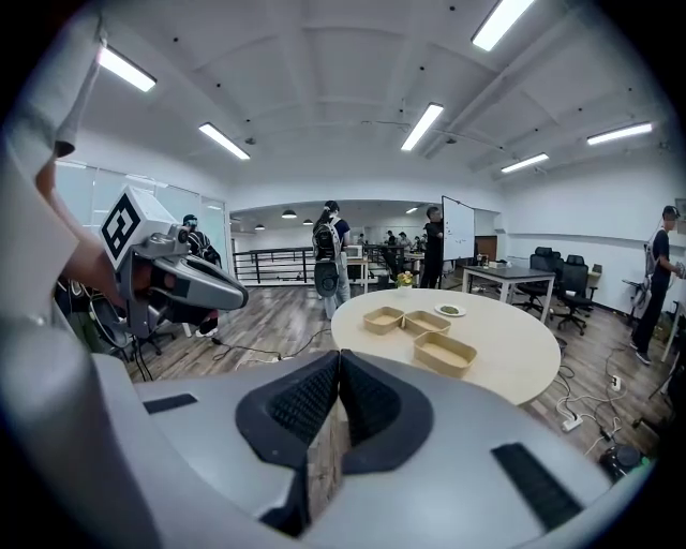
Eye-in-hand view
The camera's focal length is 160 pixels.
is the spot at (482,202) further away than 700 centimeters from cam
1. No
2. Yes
1
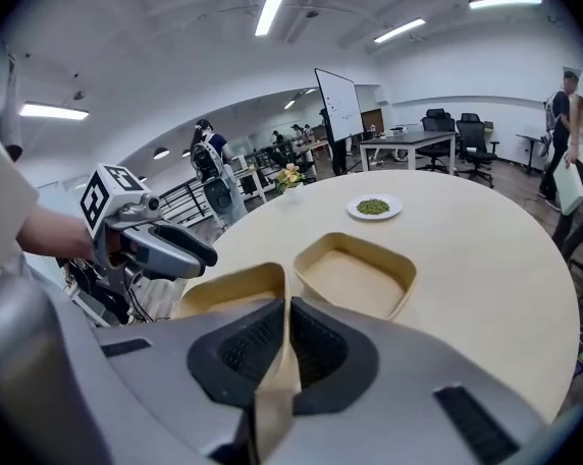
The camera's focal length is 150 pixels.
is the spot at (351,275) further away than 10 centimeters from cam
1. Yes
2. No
1
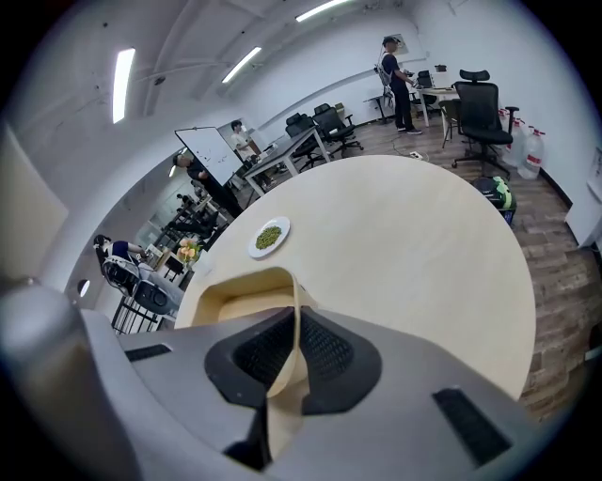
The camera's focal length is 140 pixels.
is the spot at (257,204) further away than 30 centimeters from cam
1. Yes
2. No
1
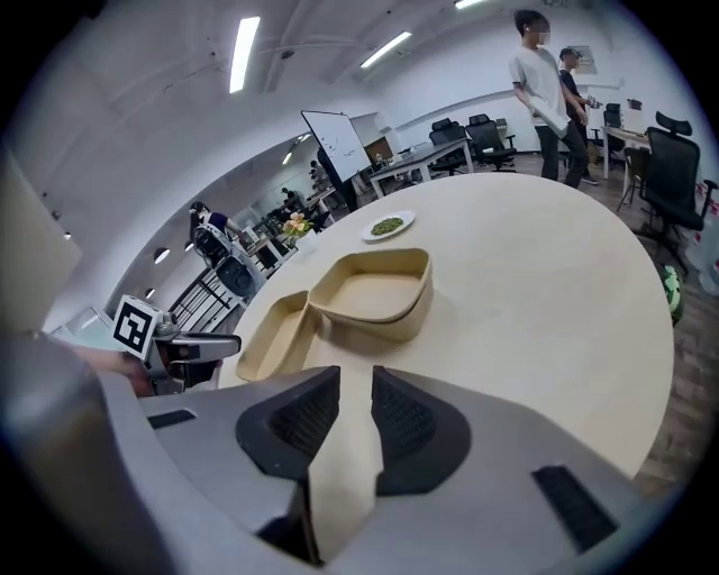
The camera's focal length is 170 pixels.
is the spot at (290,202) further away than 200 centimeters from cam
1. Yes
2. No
1
